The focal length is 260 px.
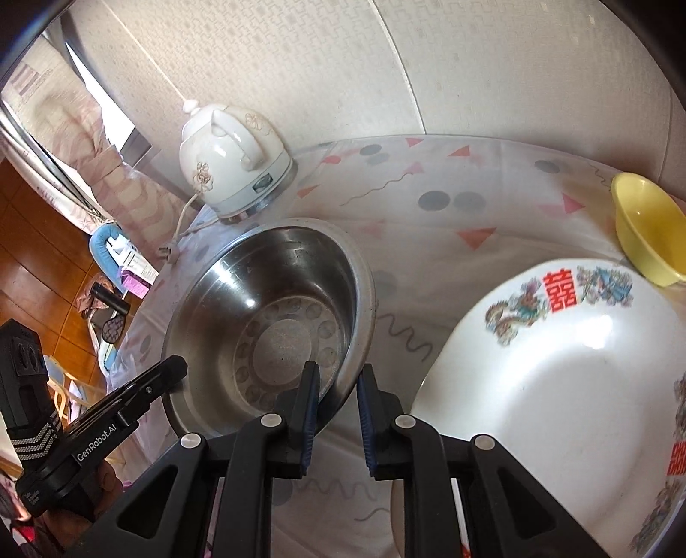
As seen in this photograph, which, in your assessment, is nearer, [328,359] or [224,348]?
[328,359]

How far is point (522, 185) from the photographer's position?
19.2 centimetres

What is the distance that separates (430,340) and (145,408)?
0.194 metres

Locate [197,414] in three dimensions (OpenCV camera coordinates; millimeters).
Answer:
(-95, 78, 149)

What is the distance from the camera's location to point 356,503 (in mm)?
128

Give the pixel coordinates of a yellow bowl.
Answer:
[648, 228]

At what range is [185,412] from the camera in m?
0.145

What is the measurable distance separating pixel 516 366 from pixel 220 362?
196 mm

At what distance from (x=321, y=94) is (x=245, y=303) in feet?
1.031

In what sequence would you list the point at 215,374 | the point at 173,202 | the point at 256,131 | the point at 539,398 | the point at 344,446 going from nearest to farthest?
the point at 539,398
the point at 344,446
the point at 215,374
the point at 256,131
the point at 173,202

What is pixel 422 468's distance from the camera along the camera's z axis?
0.054 meters

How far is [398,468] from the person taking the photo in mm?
63

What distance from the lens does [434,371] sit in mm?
107

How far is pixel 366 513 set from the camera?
122mm

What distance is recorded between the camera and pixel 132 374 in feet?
0.971

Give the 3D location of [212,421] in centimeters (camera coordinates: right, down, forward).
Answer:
(-8.5, 8.2, 15.0)

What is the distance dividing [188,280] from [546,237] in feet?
1.398

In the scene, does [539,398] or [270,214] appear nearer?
[539,398]

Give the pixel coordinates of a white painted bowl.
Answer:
(570, 386)
